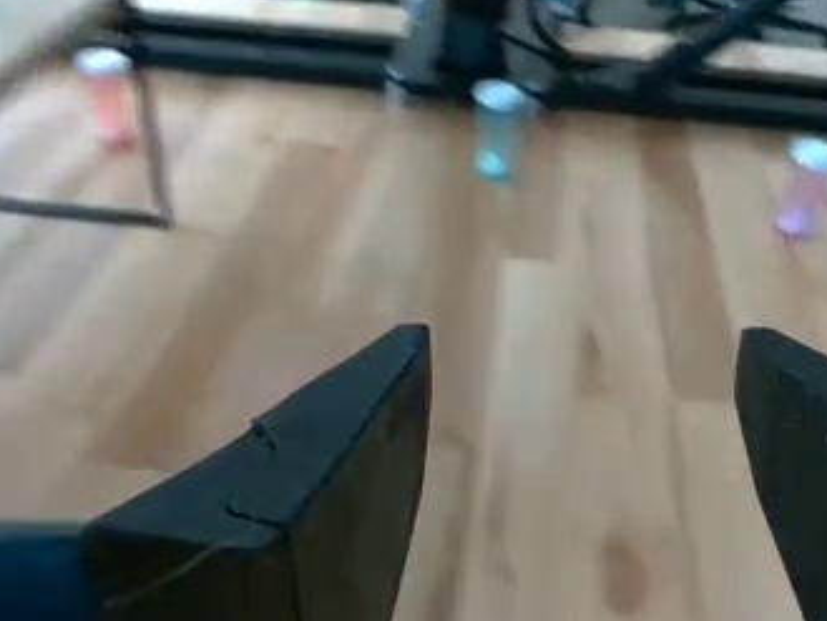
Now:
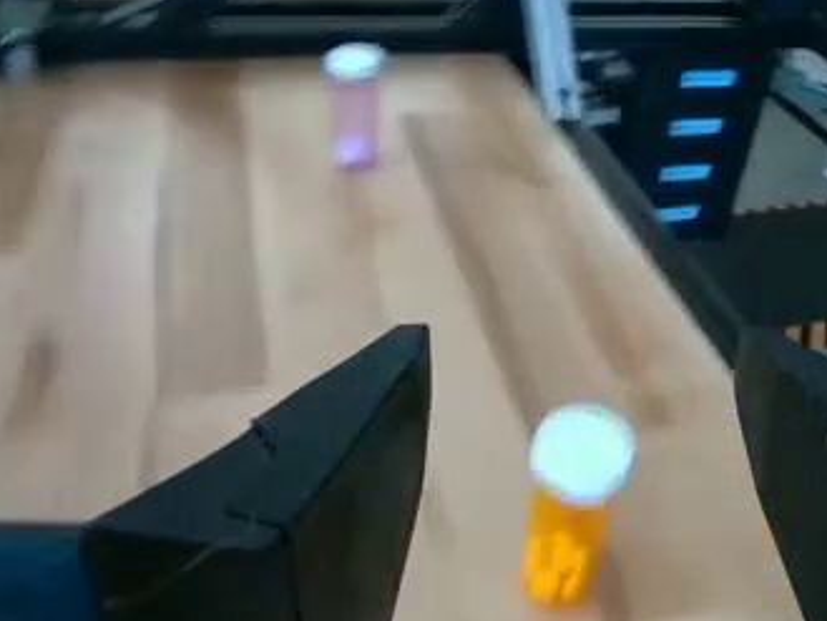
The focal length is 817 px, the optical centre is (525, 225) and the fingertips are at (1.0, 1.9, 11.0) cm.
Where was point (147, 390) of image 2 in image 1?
[663, 388]
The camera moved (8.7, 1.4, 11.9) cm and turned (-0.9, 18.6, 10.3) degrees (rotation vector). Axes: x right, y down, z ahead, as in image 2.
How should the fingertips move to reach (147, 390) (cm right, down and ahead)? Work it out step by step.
Same point in image 1: (663, 388)
Lens distortion: small
Without the rotation = (663, 388) rotated by (0.9, -18.6, -10.3) degrees = (423, 370)
Shift in x = 423 - 147 = 276 px
Pixels from centre = 423 - 525 = -102 px
Depth = (focal length * move right - pixels from centre * move ahead) / shift = (817 * 8.7 - (-102) * 11.9) / 276 = (7107.9 - (-1213.8)) / 276 = 8321.7 / 276 = 30.2 cm
Right of the camera ~ -14.1 cm
Down from the camera ~ 6.1 cm
From the fingertips = (right, down, depth) - fingertips = (-14.1, 6.1, 30.2) - (1.0, 1.9, 11.0) = (-15.1, 4.2, 19.2) cm
Between the fingers? no
